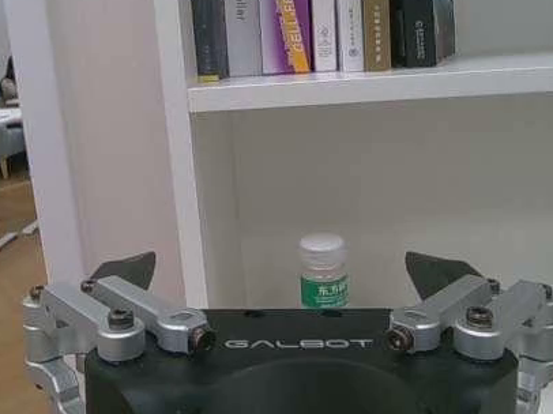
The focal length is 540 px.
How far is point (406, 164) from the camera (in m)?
0.643
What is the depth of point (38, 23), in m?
0.641
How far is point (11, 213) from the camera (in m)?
3.712
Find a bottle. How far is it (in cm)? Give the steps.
Pixel: (323, 251)
Edge pixels: (301, 271), (344, 270)
Size in pixels = √((344 − 301)² + (271 − 270)²) = 43 px
Actual size ≈ 3.7 cm
Distance from the camera = focal length × actual size ÷ size in pixels = 540 × 3.7 ÷ 43 = 46.5 cm
